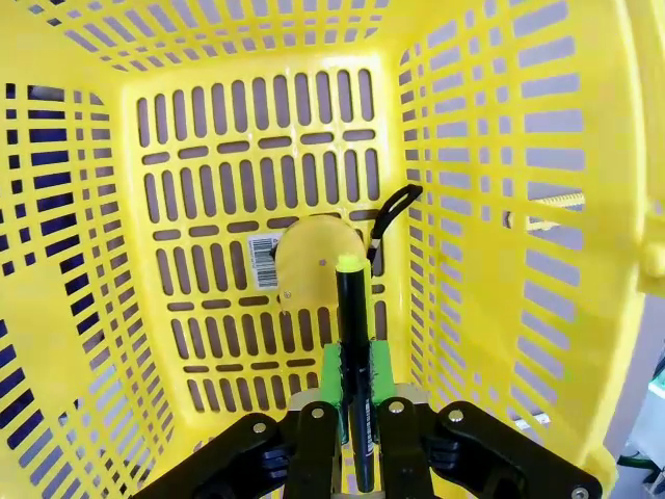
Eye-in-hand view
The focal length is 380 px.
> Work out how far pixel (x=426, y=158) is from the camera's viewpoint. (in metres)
It's 0.203 metres away.
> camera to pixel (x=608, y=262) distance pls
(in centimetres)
The camera is 8.7 centimetres from pixel (x=608, y=262).
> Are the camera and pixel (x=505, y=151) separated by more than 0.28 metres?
no
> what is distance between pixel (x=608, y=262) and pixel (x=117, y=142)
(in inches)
10.7 inches
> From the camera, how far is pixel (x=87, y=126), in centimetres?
Roughly 18.6 centimetres from the viewpoint.
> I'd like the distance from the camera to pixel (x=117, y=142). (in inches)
It's about 8.6 inches away.
